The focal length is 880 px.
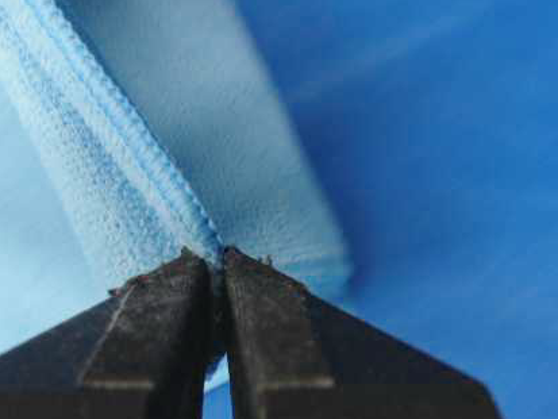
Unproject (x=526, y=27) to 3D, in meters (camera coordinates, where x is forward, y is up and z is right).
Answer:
(0.257, 0.052, 0.070)

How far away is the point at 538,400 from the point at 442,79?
94mm

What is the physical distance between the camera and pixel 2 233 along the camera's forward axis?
9.84 inches

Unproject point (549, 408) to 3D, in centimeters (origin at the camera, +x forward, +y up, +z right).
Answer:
(24.4, -5.5, 7.4)

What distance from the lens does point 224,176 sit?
9.77 inches

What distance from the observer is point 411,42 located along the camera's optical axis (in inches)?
10.10

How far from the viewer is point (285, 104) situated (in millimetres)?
253

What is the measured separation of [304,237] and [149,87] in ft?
0.20

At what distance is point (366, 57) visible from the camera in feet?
0.84

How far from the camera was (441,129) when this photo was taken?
0.25 metres

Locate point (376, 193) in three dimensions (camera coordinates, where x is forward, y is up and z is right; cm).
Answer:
(25.2, 0.4, 2.8)

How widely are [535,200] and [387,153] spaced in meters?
0.04

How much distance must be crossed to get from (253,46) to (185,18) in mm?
21

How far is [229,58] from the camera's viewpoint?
253 mm

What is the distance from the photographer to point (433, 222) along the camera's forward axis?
0.25 metres

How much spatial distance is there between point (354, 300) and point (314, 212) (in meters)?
0.03

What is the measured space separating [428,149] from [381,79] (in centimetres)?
2.4

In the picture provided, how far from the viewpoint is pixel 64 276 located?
24.8 centimetres
